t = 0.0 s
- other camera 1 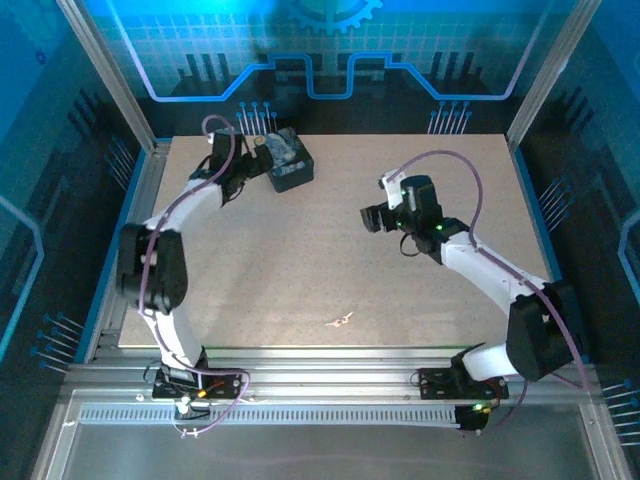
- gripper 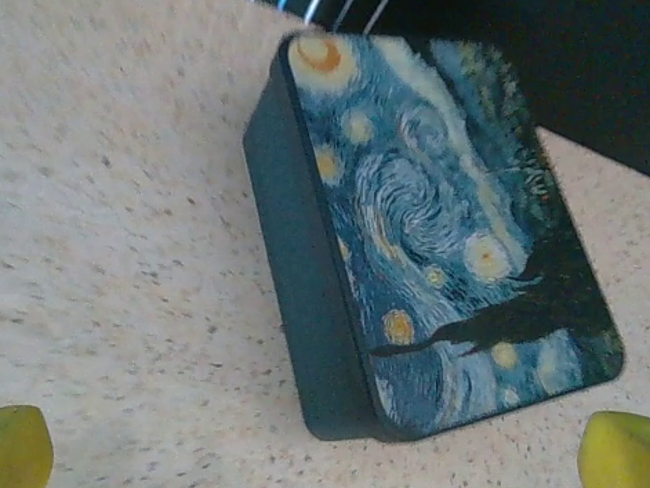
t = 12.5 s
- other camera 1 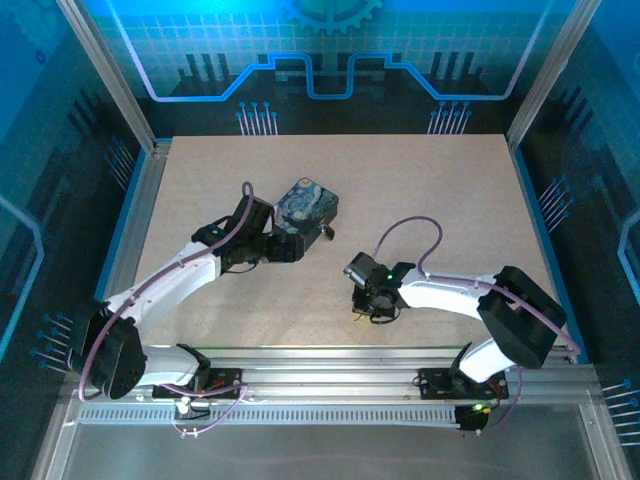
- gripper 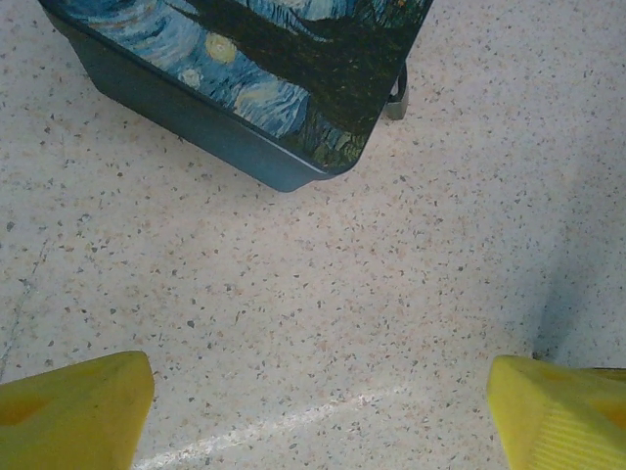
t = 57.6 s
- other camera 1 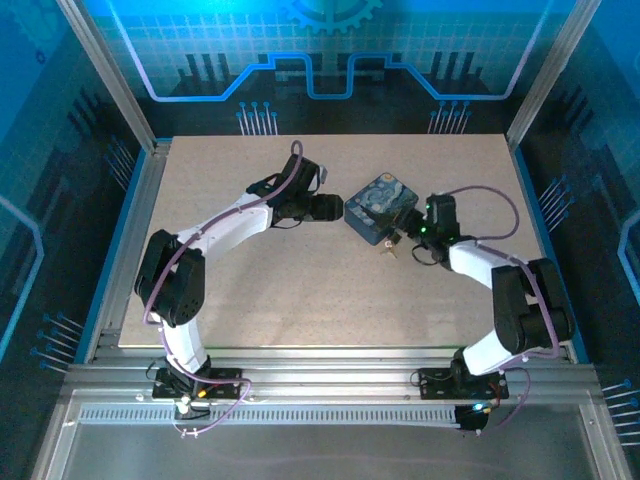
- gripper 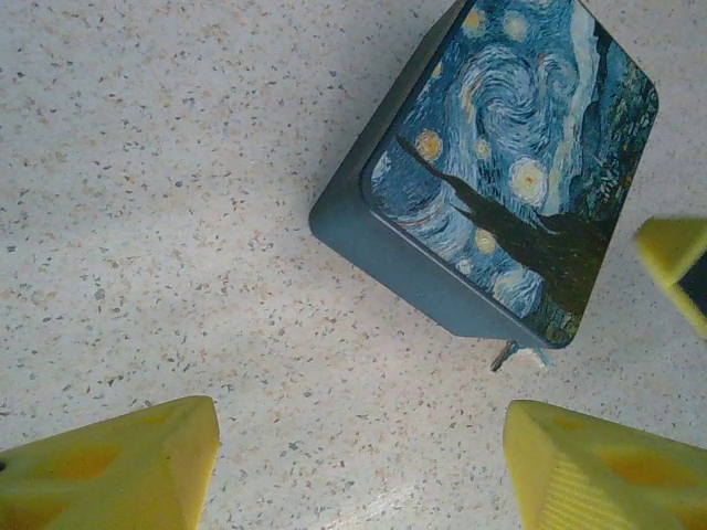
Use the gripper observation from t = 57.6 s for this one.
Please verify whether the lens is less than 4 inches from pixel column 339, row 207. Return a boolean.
false
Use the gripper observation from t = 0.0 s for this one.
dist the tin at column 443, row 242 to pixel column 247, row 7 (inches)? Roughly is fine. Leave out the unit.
8
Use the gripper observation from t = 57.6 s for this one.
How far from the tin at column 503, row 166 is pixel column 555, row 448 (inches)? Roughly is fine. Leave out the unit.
6
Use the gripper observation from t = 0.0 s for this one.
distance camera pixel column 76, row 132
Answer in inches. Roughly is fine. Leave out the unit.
10
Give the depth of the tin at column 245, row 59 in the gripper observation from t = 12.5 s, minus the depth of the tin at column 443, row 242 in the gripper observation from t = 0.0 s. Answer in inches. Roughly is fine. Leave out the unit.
-3
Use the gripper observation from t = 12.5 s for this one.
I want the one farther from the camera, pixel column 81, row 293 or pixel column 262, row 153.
pixel column 81, row 293
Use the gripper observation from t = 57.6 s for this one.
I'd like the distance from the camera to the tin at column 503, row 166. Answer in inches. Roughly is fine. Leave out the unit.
8
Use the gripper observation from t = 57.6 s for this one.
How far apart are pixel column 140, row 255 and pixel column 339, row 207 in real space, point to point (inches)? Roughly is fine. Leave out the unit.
4
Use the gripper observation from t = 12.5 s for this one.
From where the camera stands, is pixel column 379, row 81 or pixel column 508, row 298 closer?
pixel column 379, row 81
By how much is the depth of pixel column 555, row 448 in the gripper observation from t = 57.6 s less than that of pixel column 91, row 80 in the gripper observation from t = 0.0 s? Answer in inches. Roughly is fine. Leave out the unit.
8
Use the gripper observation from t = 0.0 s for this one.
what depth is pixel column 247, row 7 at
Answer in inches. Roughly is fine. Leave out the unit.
13
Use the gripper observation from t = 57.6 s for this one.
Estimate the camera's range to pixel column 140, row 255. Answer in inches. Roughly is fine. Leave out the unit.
8
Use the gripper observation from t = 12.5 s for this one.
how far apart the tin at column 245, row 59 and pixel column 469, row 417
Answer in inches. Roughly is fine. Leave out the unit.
10
